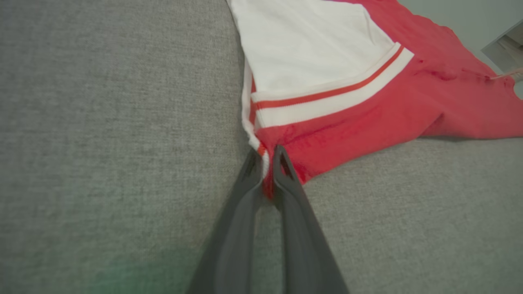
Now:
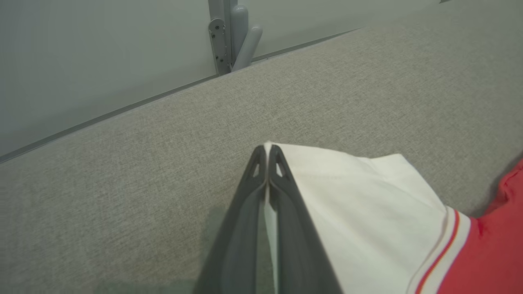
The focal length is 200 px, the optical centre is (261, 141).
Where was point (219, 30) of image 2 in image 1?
out of view
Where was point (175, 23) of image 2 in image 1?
out of view
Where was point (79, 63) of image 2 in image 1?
out of view
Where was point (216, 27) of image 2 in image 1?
out of view
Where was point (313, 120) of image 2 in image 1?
out of view
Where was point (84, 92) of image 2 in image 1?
out of view
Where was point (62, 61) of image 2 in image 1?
out of view
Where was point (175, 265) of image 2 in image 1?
out of view
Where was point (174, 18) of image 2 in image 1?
out of view
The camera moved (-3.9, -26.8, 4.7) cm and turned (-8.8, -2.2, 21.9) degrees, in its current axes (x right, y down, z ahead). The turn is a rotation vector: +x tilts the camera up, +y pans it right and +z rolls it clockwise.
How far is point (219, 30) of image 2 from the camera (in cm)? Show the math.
Match in image 1: out of view, so can't triangulate
Depth by eye ≈ 42.4 cm
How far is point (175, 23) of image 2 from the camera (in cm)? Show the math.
Match in image 1: out of view, so can't triangulate
Depth by eye ≈ 36.9 cm
